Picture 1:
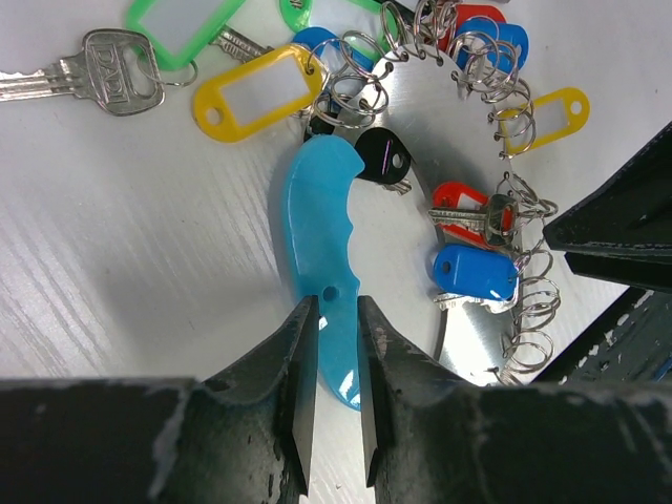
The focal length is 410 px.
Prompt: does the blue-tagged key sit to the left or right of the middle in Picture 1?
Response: right

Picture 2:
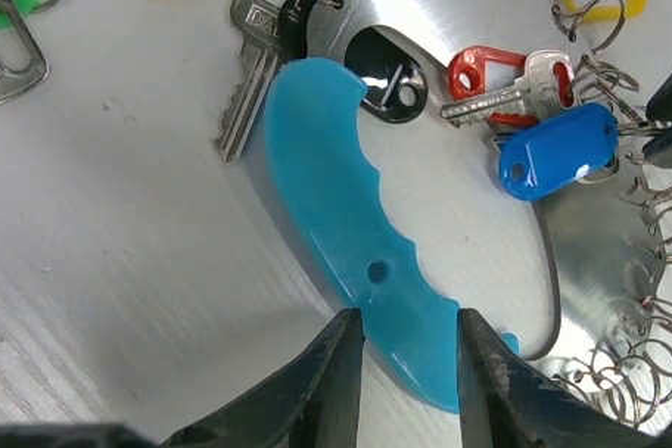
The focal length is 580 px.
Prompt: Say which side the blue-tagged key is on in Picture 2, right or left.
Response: right

